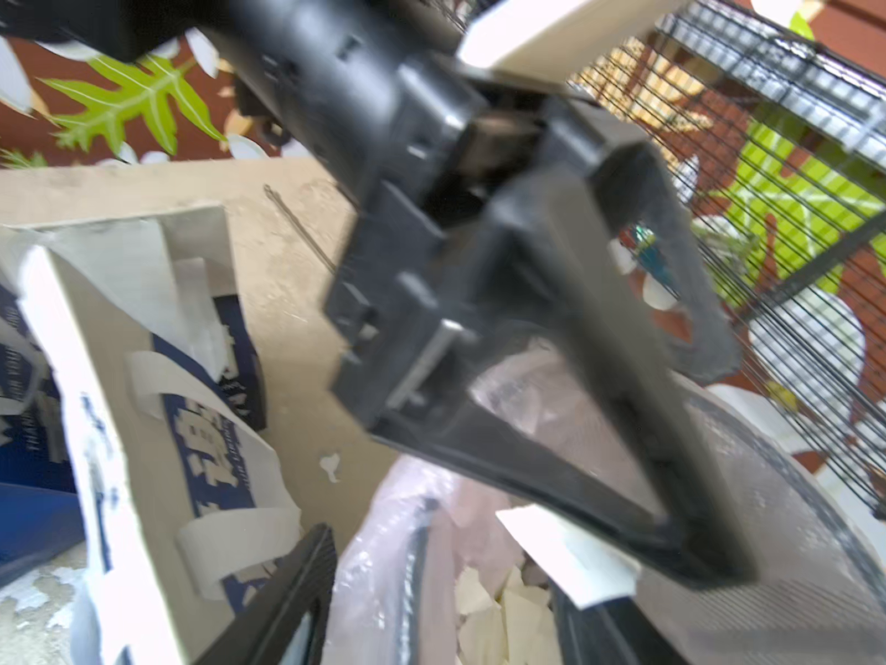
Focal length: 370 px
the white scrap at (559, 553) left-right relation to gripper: right
